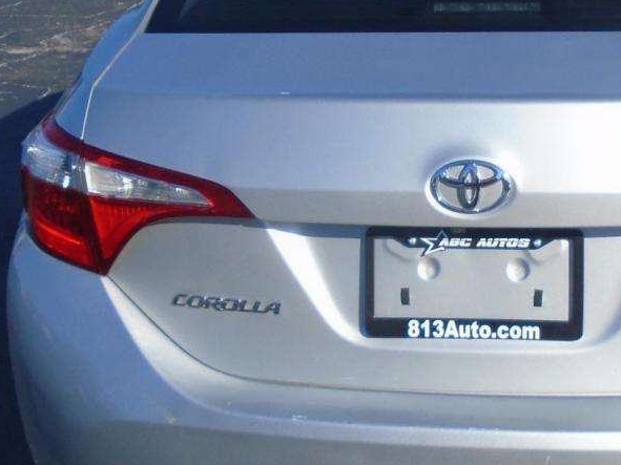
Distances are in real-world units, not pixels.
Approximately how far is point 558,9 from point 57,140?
1.02m

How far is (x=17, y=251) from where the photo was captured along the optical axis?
244 cm

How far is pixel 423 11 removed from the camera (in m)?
2.41

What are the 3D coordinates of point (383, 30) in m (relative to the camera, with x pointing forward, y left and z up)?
(2.31, -0.14, 0.39)

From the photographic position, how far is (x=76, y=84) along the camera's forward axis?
8.09 feet

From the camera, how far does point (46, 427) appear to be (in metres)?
2.29

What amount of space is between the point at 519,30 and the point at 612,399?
0.72m

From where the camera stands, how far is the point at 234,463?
82.6 inches

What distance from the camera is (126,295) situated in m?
2.21

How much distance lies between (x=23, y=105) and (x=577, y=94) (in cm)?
540

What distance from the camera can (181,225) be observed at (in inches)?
83.6

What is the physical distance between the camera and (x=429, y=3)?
2472mm

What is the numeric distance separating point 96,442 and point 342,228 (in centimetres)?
60

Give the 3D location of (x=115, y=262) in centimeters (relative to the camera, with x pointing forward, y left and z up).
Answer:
(220, 35, -5)

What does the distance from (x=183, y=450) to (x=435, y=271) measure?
0.54m

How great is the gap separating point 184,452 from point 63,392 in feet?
0.88

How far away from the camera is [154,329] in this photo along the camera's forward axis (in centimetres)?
220

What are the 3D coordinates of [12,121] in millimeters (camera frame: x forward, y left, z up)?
(6607, 1607, 610)
